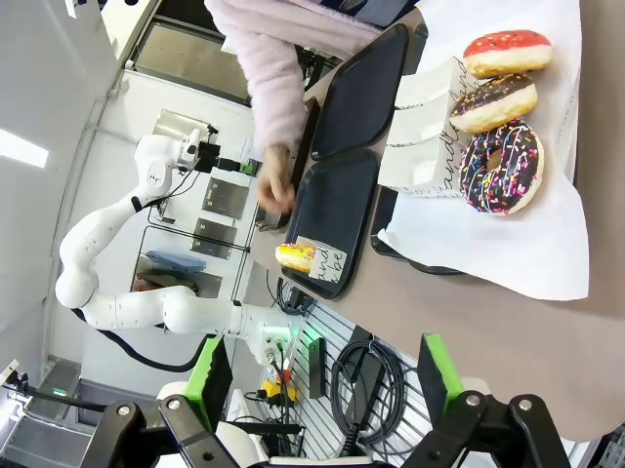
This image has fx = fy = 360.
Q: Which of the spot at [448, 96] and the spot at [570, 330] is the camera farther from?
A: The spot at [448, 96] is farther.
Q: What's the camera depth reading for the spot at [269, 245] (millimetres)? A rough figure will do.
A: The spot at [269, 245] sits about 995 mm away.
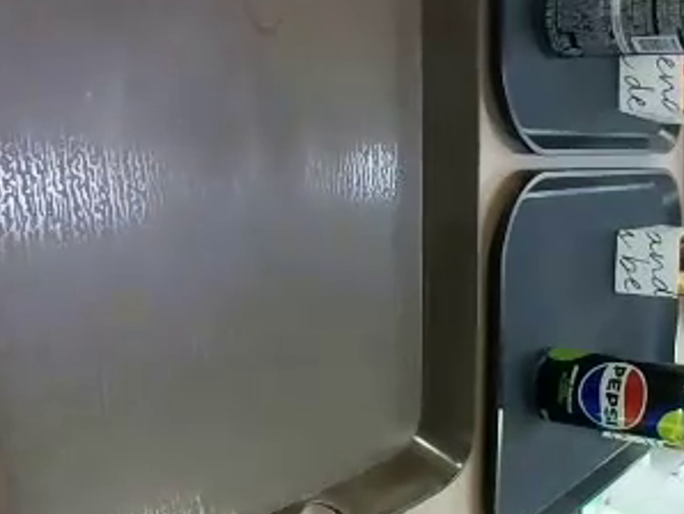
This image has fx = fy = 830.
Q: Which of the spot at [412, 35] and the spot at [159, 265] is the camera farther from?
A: The spot at [412, 35] is farther.
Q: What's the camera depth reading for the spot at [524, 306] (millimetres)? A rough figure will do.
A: The spot at [524, 306] sits about 534 mm away.
